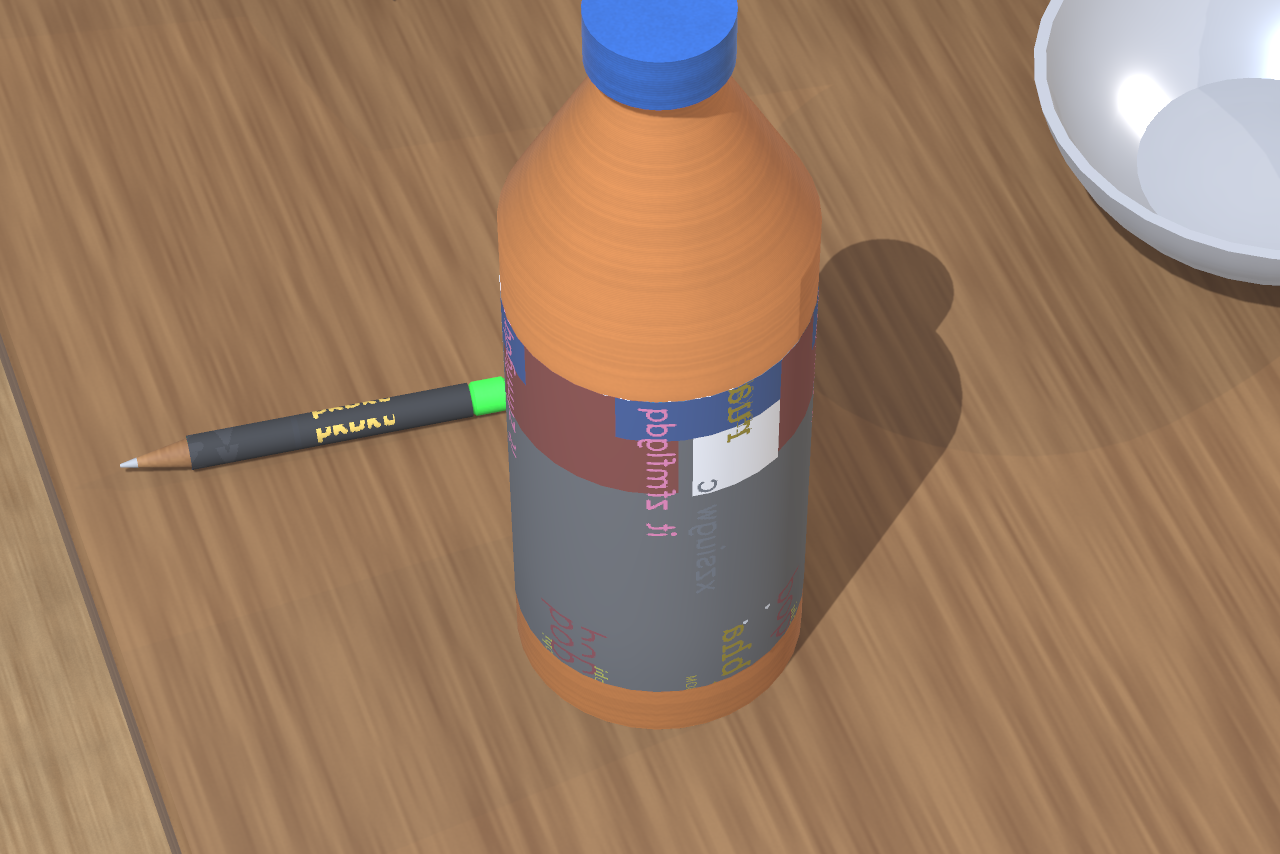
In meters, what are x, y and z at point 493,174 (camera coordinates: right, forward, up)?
(-0.037, 0.949, 0.065)

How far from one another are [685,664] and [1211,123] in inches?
9.08

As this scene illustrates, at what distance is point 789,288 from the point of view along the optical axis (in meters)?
0.743

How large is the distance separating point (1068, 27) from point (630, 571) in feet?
0.730

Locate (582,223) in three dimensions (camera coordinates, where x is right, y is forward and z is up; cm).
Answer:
(-1.1, 73.1, 4.0)

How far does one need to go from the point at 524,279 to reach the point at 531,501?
72 millimetres

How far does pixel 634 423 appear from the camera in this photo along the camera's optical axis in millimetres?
756

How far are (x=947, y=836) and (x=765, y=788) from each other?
4.2 centimetres

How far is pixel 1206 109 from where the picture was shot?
0.957m

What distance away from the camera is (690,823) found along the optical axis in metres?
0.826

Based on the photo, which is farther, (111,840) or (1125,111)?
(111,840)

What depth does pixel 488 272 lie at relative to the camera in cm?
92.8

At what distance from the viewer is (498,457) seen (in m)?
0.891

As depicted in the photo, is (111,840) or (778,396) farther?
(111,840)

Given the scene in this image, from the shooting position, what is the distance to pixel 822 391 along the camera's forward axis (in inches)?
35.58

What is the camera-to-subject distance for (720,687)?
2.736 feet

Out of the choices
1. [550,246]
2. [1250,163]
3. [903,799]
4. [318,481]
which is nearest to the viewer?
[550,246]

